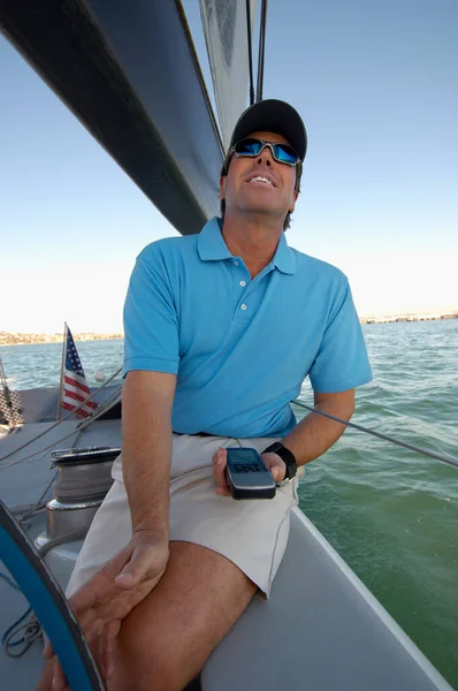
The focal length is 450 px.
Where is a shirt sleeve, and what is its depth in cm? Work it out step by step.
Position in the image: (151, 319)
Endpoints: (150, 245), (152, 370)
Size in pixels = √((152 - 150)² + (370 - 245)²) = 125 px
True size ≈ 23.7 cm
Depth = focal length · true size / size in pixels = 450 · 23.7 / 125 = 85.3 cm
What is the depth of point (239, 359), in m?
0.888
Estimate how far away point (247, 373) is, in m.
0.894
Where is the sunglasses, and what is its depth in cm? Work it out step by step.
Position in the image: (260, 145)
Endpoints: (234, 145), (298, 156)
Size in pixels = √((298 - 234)² + (156 - 145)²) = 65 px
True size ≈ 14.8 cm
Depth = focal length · true size / size in pixels = 450 · 14.8 / 65 = 102.5 cm
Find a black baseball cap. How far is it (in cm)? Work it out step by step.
Position in the image: (273, 123)
Endpoints: (239, 118), (306, 133)
Size in pixels = √((306 - 239)² + (133 - 118)²) = 69 px
True size ≈ 15.6 cm
Depth = focal length · true size / size in pixels = 450 · 15.6 / 69 = 101.7 cm
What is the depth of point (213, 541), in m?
0.693
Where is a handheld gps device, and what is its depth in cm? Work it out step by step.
Position in the image: (249, 475)
Endpoints: (229, 448), (266, 498)
Size in pixels = √((266 - 229)² + (498 - 448)²) = 62 px
True size ≈ 9.5 cm
Depth = focal length · true size / size in pixels = 450 · 9.5 / 62 = 69.0 cm
